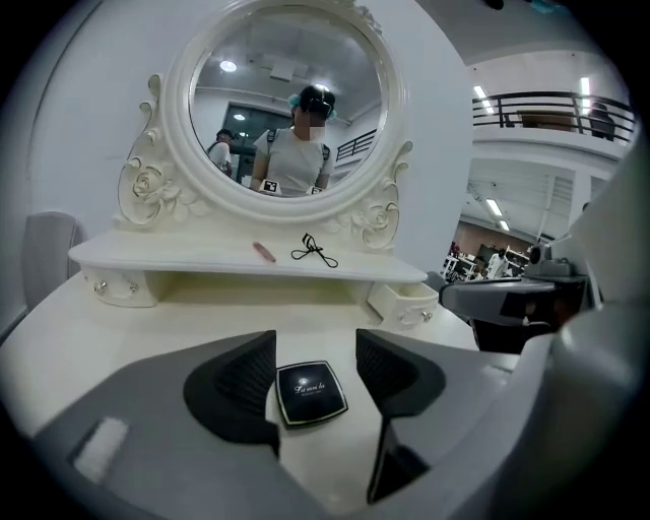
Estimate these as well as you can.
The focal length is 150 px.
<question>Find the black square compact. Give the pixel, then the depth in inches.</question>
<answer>(310, 393), 4.9 inches</answer>
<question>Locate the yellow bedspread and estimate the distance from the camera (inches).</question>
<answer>I can't tell, because I don't see any yellow bedspread.</answer>
